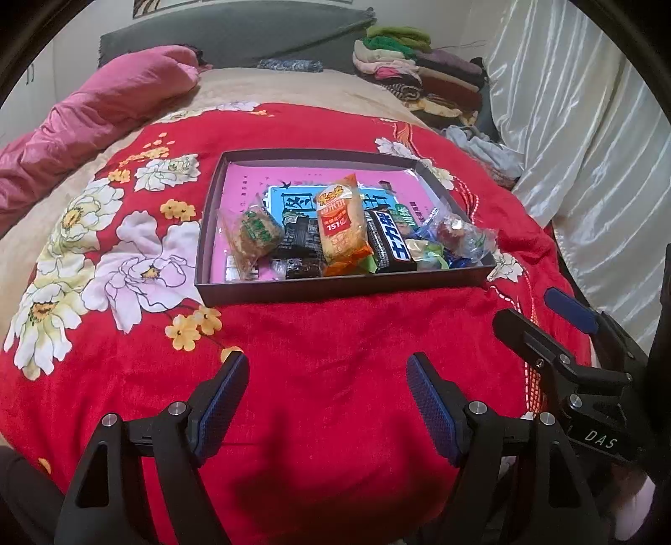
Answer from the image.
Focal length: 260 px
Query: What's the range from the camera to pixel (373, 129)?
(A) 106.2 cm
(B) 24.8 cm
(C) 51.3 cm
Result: C
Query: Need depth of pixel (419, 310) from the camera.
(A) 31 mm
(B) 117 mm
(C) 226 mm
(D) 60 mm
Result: C
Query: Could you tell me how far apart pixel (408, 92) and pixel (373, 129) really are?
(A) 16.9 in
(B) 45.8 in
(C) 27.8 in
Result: B
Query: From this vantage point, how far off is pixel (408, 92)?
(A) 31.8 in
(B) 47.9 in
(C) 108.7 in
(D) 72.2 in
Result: B
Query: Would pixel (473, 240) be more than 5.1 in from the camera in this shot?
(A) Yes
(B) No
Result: A
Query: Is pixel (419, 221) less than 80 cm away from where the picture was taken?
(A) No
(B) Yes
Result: B
